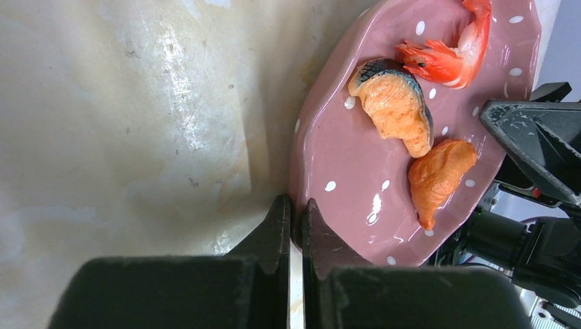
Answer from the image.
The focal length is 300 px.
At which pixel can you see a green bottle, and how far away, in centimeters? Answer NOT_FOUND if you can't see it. NOT_FOUND
Locate an orange-brown morsel and estimate the distance from the camera (centimeters). Answer NOT_FOUND if you can't see it. 438,175, 18.0 centimeters
Give a pixel on the red shrimp, and its distance along the optical axis in centimeters. Answer NOT_FOUND if you can't see it. 452,57, 14.5 centimeters
Point to an orange salmon slice, then give the depth in centimeters. Answer NOT_FOUND if you can't see it. 401,103, 14.1 centimeters
